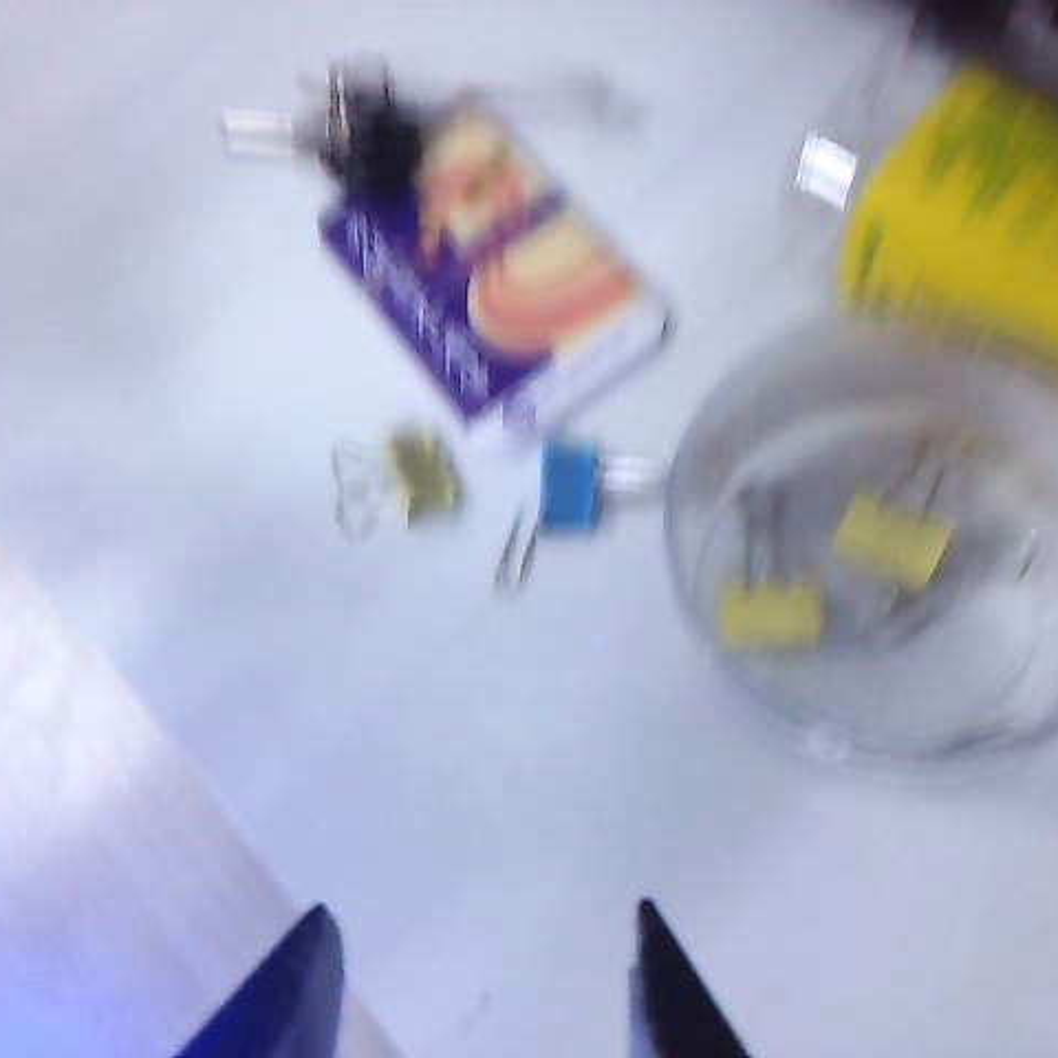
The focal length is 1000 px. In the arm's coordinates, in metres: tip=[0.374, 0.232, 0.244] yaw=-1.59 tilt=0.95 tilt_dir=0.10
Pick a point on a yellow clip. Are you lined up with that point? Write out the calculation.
Yellow clip: at (884, 538)
Spot straight below the gripper: (661, 931)
Gap right in the picture ~ 0.059 m
Gap up in the picture ~ 0.091 m
Picture right, in the arm's axes = (cos(yaw), sin(yaw)) = (cos(-1.59), sin(-1.59)) = (-0.019, -1.000)
Picture up, in the arm's axes = (-sin(yaw), cos(yaw)) = (1.000, -0.019)
Move = gap right * picture right + gap up * picture up = 0.059 * (-0.019, -1.000) + 0.091 * (1.000, -0.019) = (0.090, -0.061) m
Goal = tip + move = (0.374, 0.232) + (0.090, -0.061) = (0.464, 0.171) m
Length of the move = sqrt(0.090**2 + (-0.061)**2) = 0.109 m
Lined up (within 0.02 m)? 0.109 >= 0.02, so no
